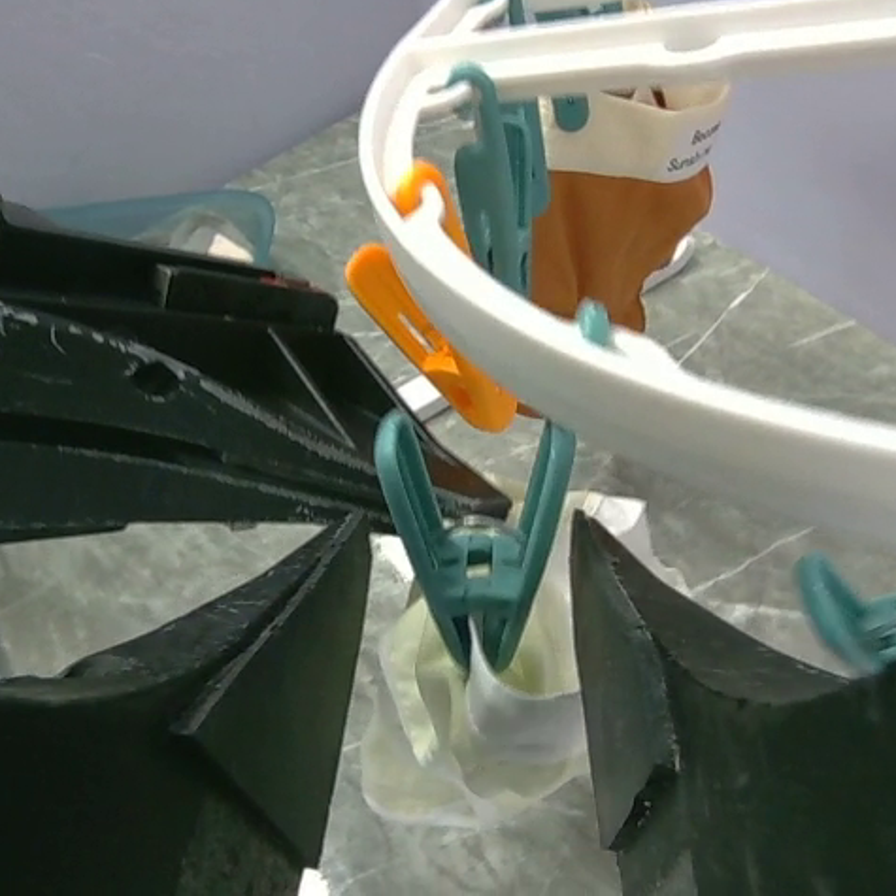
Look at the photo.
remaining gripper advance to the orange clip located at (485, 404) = 50 millimetres
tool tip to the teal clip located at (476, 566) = 8 millimetres
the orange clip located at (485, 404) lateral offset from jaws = 3 millimetres to the right
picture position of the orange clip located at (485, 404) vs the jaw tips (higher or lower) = higher
